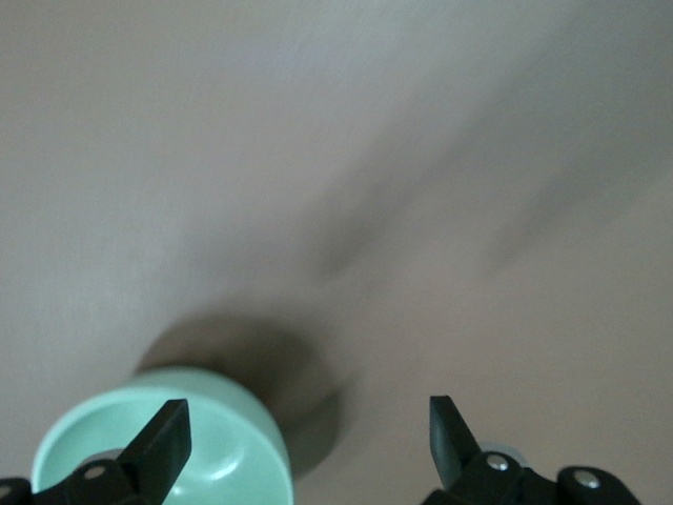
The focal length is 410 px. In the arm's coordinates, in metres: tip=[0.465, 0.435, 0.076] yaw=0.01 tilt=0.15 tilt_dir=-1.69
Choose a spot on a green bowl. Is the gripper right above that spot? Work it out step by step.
Green bowl: at (237, 465)
Spot straight below the gripper: (322, 316)
Error right in the image ~ -0.053 m
Error up in the image ~ -0.088 m
Image right, in the arm's axes = (cos(yaw), sin(yaw)) = (cos(0.01), sin(0.01)) = (1.000, 0.010)
Image up, in the arm's axes = (-sin(yaw), cos(yaw)) = (-0.010, 1.000)
Move = error right * image right + error up * image up = -0.053 * (1.000, 0.010) + (-0.088) * (-0.010, 1.000) = (-0.052, -0.089) m
Goal = tip + move = (0.465, 0.435) + (-0.052, -0.089) = (0.413, 0.346) m
Distance to move = sqrt((-0.052)**2 + (-0.089)**2) = 0.103 m
Lined up (within 0.02 m)? 0.103 >= 0.02, so no
